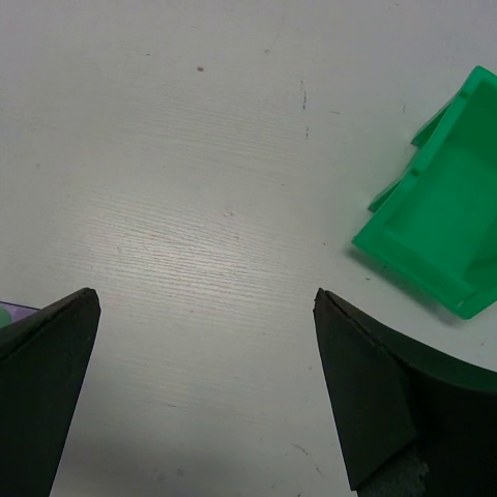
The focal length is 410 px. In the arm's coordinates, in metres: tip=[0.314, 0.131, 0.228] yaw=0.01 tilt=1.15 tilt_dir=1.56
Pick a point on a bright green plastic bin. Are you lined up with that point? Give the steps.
Bright green plastic bin: pixel (463, 225)
Going straight down, the gripper lands at: (202, 336)
Error right in the image ≈ 0.252 m
Error up in the image ≈ 0.110 m
Image right, in the arm's axes = (cos(yaw), sin(yaw)) = (cos(0.01), sin(0.01)) = (1.000, 0.010)
Image up, in the arm's axes = (-sin(yaw), cos(yaw)) = (-0.010, 1.000)
Move = error right · image right + error up · image up = 0.252 · (1.000, 0.010) + 0.110 · (-0.010, 1.000) = (0.251, 0.113) m
Target = tip + move = (0.314, 0.131) + (0.251, 0.113) = (0.565, 0.244) m
Length of the move = √(0.251² + 0.113²) = 0.275 m
Lined up (within 0.02 m)? 0.275 ≥ 0.02, so no
